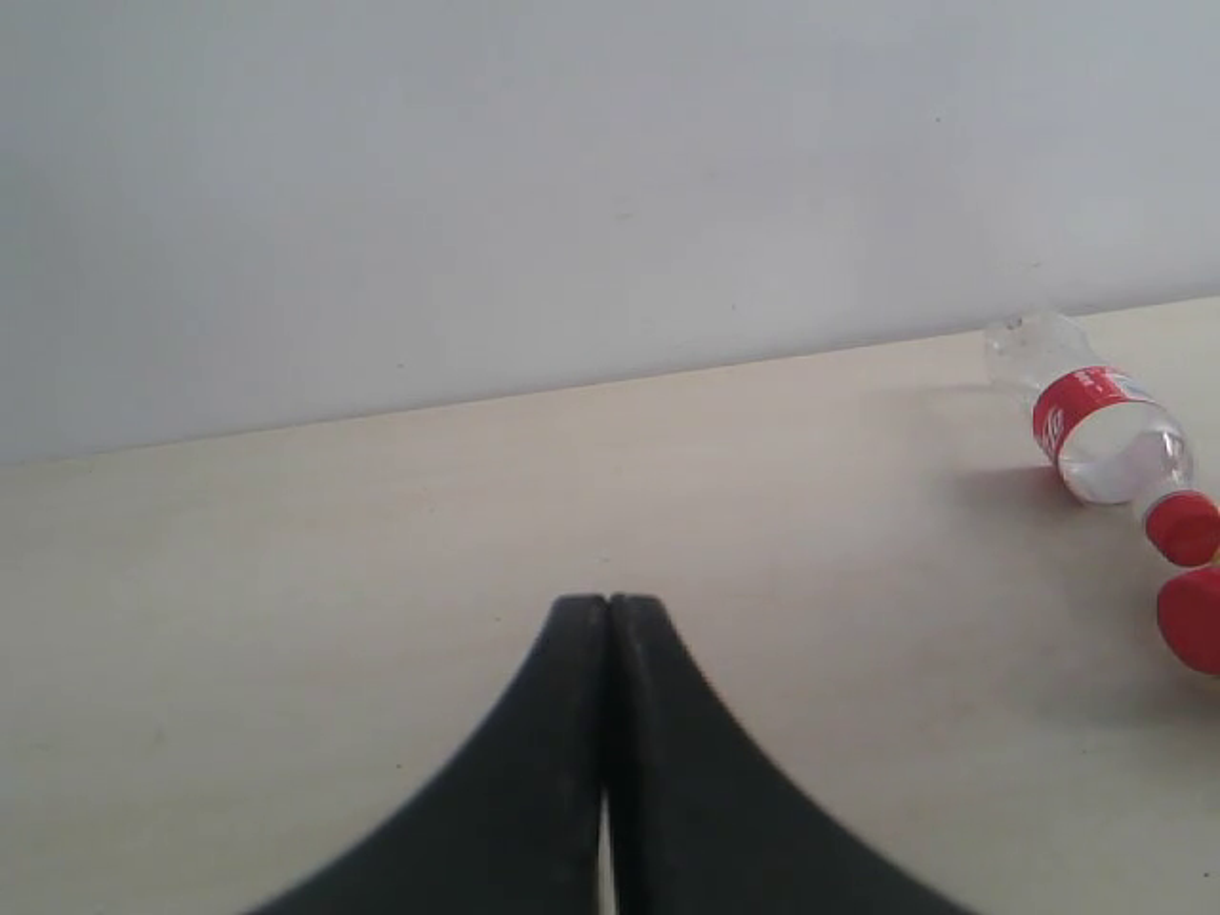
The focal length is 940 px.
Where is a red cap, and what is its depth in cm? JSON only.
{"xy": [1184, 523], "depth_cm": 39.9}
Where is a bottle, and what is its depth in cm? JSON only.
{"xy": [1116, 447], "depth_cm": 47.7}
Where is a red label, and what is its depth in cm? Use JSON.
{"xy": [1095, 389], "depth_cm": 50.2}
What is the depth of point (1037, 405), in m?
0.538
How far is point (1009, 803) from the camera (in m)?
0.345
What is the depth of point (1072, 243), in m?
0.734
